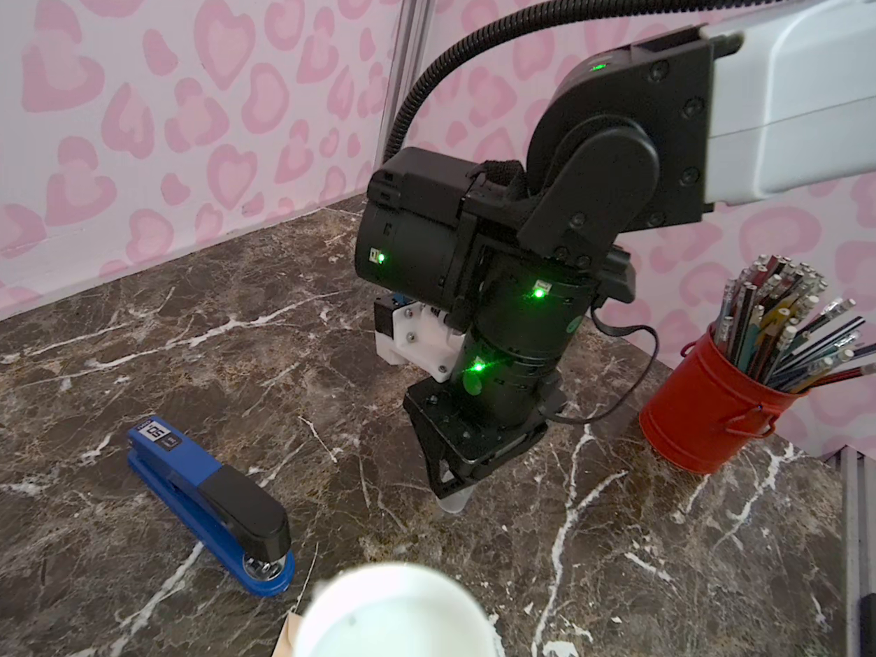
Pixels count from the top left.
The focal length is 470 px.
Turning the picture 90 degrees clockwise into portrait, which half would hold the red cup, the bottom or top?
bottom
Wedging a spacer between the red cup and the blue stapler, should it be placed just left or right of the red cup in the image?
left
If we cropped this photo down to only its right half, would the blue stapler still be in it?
no
